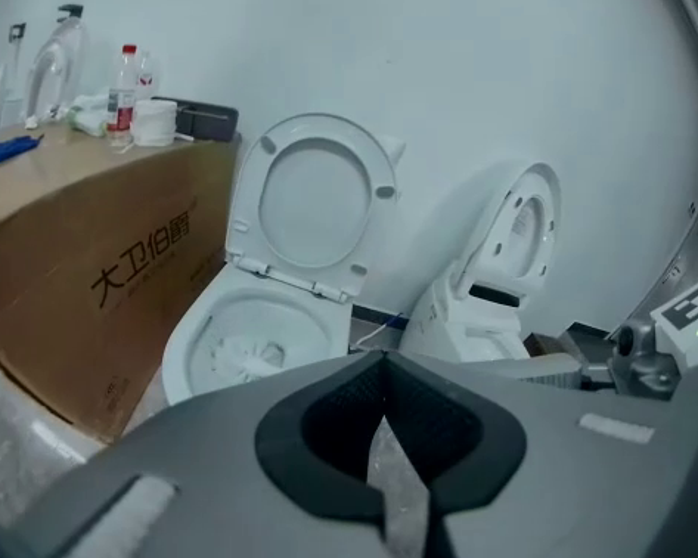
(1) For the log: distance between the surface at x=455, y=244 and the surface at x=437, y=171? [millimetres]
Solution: around 309 mm
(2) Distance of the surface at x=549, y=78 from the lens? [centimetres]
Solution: around 39.9 cm
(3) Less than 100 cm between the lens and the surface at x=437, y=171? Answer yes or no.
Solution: yes
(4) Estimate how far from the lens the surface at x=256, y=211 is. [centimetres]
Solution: around 47.2 cm
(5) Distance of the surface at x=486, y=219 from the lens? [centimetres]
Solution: around 60.6 cm
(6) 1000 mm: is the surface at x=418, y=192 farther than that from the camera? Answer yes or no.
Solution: no
